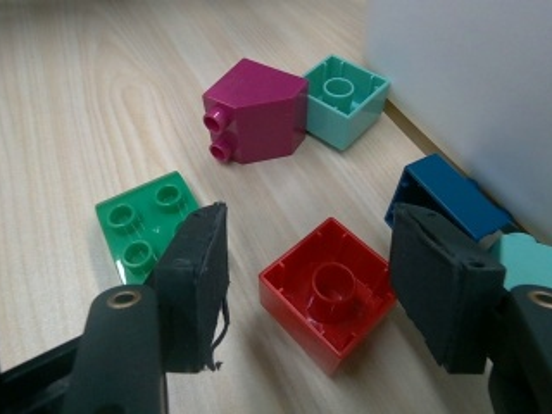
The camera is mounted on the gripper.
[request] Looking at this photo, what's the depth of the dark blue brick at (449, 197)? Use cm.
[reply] About 11.3cm from the camera.
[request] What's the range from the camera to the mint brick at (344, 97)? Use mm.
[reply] The mint brick at (344, 97) sits about 157mm away.
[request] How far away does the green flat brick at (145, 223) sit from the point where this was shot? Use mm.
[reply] Estimated at 125mm.
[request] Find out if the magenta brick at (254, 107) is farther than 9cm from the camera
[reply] yep
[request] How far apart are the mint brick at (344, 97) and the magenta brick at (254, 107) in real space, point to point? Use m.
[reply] About 0.041m apart.
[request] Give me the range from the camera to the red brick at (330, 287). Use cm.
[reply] 11.3cm.
